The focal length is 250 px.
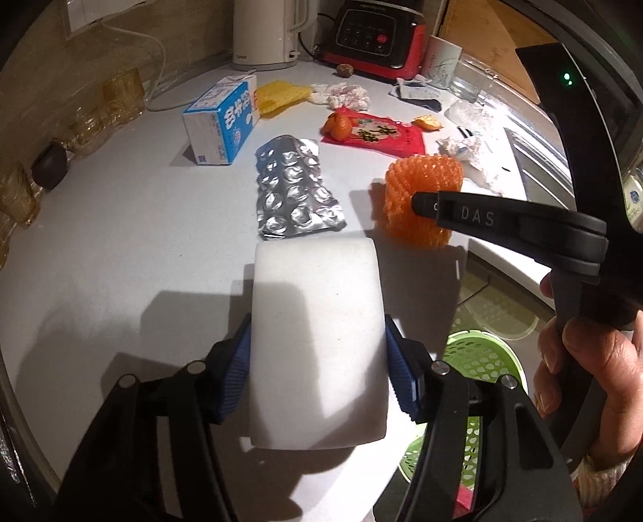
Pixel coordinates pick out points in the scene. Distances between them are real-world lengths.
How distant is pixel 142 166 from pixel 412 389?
0.32m

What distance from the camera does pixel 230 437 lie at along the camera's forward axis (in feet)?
0.37

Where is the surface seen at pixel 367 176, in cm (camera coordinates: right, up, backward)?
(4.9, 8.3, -23.0)

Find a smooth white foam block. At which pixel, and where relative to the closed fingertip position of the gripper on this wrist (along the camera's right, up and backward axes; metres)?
(317,345), offset (0.000, -0.001, 0.030)

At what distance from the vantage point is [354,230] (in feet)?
0.64

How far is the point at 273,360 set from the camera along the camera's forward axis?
0.319 ft

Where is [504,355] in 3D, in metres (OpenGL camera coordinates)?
(0.315, -0.158, -0.307)

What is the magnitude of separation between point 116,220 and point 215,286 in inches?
5.56

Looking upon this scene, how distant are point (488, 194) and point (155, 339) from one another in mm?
367

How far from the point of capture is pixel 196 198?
0.20 metres

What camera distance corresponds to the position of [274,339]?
102mm

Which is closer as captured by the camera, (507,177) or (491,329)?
(507,177)

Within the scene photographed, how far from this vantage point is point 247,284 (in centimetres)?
16.5

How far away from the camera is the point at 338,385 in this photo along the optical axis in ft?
0.30

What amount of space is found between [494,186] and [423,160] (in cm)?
18.5

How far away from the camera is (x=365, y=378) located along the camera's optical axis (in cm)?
9.4

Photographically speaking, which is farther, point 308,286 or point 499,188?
point 499,188
